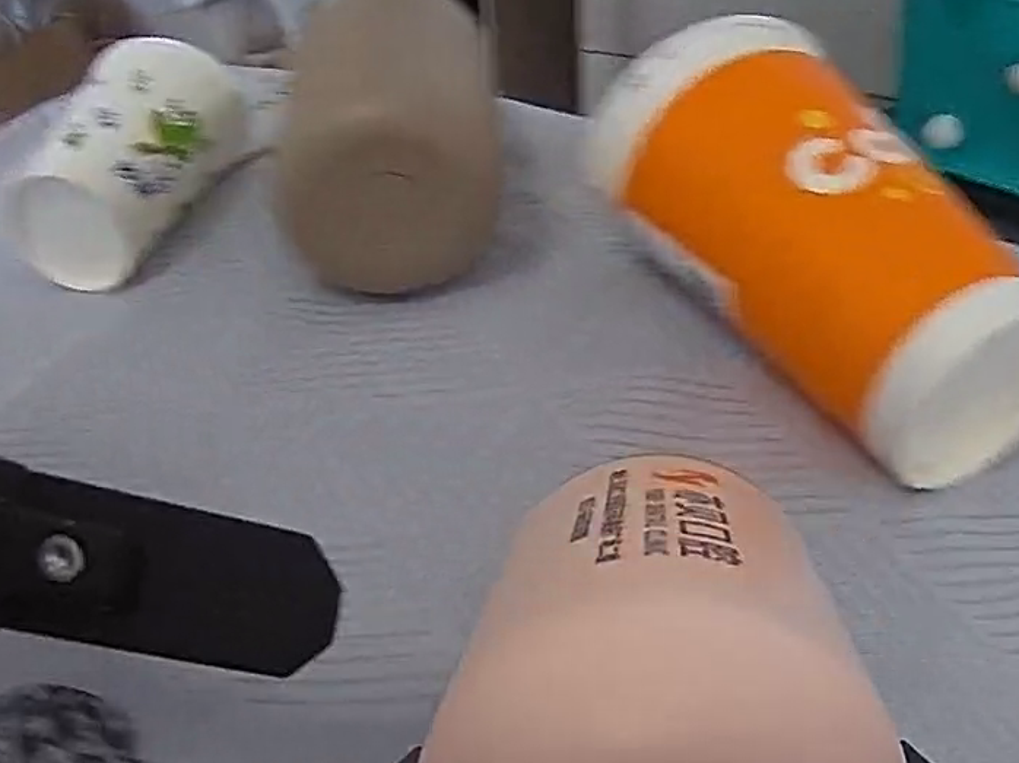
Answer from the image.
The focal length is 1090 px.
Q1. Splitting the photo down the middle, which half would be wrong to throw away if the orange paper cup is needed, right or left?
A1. Right

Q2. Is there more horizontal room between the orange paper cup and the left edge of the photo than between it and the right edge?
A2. Yes

